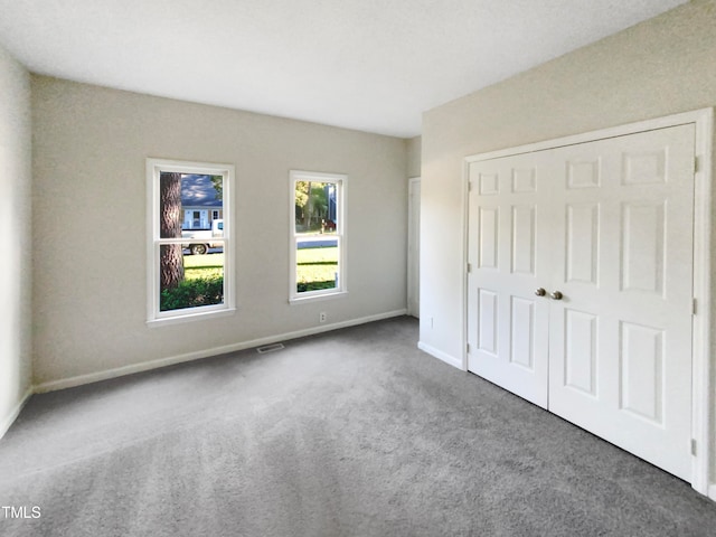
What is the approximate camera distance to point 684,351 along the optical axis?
192cm

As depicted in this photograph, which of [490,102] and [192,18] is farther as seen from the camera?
[490,102]

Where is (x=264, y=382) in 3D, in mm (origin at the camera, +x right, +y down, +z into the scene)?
(-888, 1079, 3168)

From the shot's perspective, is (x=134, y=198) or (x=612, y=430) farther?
(x=134, y=198)

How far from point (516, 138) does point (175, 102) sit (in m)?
3.33

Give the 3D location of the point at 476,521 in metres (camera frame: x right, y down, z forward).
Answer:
(0.59, 1.26, 1.65)

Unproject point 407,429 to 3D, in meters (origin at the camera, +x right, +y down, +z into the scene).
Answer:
(0.36, 1.17, 2.43)

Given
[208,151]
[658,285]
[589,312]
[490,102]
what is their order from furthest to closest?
[208,151]
[490,102]
[589,312]
[658,285]

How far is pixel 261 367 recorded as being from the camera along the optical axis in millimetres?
3486

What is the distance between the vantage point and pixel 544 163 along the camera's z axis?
262 centimetres

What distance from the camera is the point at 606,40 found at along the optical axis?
2.22m

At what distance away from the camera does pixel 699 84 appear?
1.84 m

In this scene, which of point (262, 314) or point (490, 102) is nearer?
point (490, 102)

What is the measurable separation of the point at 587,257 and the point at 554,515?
5.32 feet

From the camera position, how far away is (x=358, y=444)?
2.25m

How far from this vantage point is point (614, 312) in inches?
87.7

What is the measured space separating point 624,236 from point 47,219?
4510mm

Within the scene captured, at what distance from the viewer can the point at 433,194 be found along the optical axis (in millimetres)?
3701

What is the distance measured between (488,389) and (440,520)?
1580 mm

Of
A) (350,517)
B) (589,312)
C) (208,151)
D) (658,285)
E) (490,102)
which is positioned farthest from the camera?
(208,151)

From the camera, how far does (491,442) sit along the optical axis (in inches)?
89.7

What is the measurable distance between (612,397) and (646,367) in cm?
32

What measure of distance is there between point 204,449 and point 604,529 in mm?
2288
